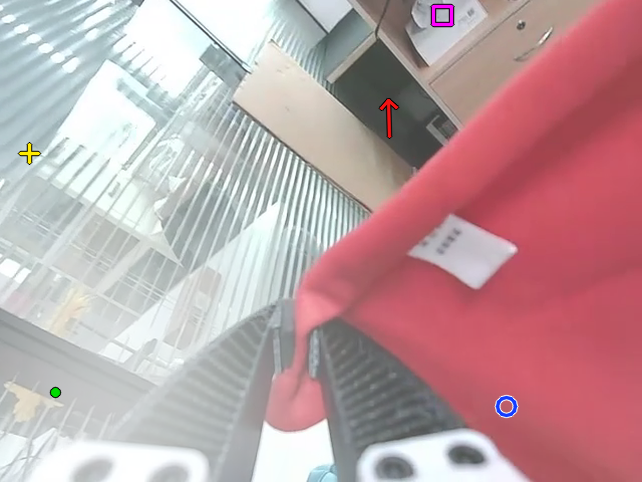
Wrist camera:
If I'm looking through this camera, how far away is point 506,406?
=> 139 mm
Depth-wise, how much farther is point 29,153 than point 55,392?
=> 243 mm
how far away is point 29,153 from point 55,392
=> 468 mm
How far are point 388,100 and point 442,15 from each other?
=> 598 mm
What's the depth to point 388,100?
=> 2174 mm
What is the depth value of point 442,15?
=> 1597 mm
